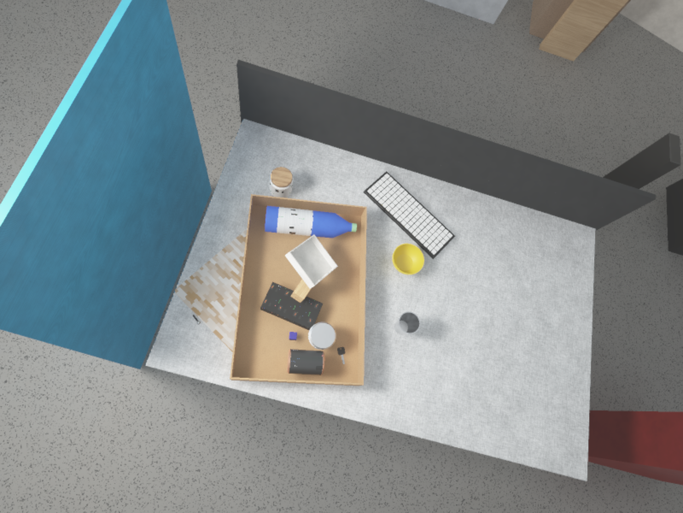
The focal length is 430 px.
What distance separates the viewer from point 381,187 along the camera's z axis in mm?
1620

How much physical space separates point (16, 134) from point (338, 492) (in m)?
2.405

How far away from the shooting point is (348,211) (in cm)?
155.1

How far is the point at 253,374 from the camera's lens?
1.346m

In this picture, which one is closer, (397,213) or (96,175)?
(96,175)

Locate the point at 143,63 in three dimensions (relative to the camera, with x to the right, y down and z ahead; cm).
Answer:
(-55.3, -53.9, 121.2)

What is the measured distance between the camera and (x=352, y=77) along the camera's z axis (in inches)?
107.92

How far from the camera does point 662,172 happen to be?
2.180m

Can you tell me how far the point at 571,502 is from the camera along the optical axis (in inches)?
84.05

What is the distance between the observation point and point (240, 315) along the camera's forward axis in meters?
1.397

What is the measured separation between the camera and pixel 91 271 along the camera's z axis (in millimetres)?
1261

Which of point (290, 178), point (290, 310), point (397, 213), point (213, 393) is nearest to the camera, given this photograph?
point (290, 310)

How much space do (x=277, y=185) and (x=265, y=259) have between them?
25.3 centimetres

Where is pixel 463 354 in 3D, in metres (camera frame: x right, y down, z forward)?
(0.417, 0.335, 1.485)

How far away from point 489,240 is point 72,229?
1.361 m

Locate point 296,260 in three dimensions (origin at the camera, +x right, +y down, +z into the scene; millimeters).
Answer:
(-142, 12, 1375)

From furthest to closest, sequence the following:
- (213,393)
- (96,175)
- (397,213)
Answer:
(213,393), (397,213), (96,175)

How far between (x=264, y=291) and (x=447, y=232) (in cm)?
70.5

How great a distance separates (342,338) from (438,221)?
0.571 metres

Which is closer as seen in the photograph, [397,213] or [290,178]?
[290,178]

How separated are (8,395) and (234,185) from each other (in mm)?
1402

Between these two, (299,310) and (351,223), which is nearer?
(299,310)

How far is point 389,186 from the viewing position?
1628 millimetres
